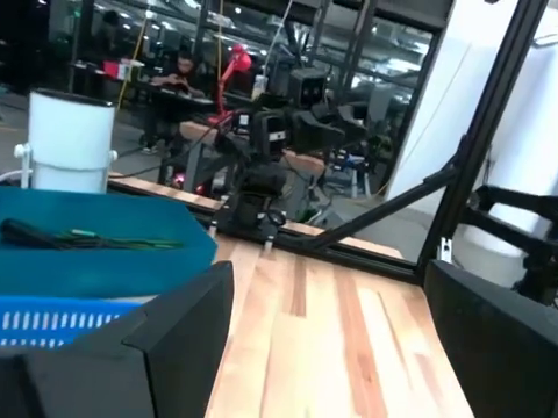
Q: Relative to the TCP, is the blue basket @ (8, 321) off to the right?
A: no
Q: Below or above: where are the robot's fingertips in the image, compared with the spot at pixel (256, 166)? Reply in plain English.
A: In the image, the robot's fingertips are below the spot at pixel (256, 166).
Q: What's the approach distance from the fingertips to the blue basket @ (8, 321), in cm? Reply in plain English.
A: Roughly 16.8 centimetres.
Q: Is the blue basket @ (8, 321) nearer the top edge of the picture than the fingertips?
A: No.
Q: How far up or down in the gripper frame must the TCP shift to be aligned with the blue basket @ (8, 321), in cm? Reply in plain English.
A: Looks like 13.8 centimetres down.
